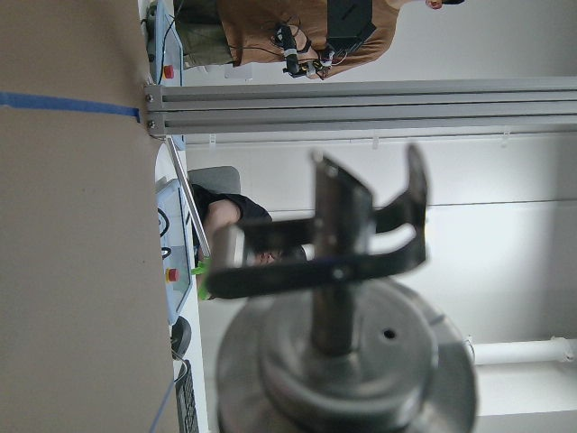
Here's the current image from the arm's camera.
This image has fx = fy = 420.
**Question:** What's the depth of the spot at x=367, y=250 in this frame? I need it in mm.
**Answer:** About 156 mm.

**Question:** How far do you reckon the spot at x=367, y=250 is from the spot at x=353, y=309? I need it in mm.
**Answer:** About 25 mm.

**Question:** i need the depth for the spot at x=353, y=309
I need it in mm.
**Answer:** About 162 mm.

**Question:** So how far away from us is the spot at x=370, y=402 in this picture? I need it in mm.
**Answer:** About 156 mm.

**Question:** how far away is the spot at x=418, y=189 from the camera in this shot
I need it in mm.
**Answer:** About 178 mm.

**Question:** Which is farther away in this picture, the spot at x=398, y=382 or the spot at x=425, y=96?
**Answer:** The spot at x=425, y=96.

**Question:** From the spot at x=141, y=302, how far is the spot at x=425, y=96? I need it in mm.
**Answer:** About 452 mm.

